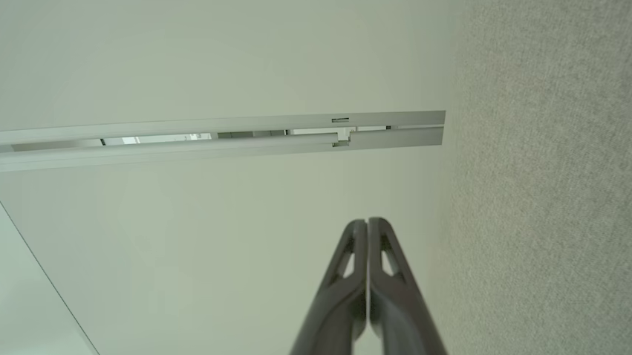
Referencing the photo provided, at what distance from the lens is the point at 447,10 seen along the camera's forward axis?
2.127 feet

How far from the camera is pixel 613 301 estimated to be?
0.156 m

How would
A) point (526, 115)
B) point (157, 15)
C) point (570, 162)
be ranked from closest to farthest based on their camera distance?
1. point (570, 162)
2. point (526, 115)
3. point (157, 15)

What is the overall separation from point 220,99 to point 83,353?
3.016 feet

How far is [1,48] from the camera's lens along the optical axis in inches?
28.47

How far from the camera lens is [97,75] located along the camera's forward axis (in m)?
0.741

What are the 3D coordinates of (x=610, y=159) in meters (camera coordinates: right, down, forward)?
(0.136, -0.009, 0.157)

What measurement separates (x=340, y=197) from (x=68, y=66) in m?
0.587

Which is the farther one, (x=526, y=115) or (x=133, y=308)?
(x=133, y=308)

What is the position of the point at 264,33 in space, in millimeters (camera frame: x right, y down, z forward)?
(-94, -260, 690)

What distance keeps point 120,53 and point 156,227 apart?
392 millimetres

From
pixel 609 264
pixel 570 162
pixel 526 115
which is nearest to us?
pixel 609 264

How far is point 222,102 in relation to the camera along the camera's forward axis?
0.757 metres

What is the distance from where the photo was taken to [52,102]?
769 mm

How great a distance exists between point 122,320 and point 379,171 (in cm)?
83.2

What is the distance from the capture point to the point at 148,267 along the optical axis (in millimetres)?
962

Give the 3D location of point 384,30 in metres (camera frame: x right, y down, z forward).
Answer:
(0.123, -0.267, 0.672)

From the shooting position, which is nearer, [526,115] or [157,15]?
[526,115]

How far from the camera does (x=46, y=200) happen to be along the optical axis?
0.874 metres

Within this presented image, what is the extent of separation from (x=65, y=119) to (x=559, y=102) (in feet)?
2.859

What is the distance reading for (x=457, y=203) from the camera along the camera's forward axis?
1.217 feet

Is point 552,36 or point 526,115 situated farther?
point 526,115

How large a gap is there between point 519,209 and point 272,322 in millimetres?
946
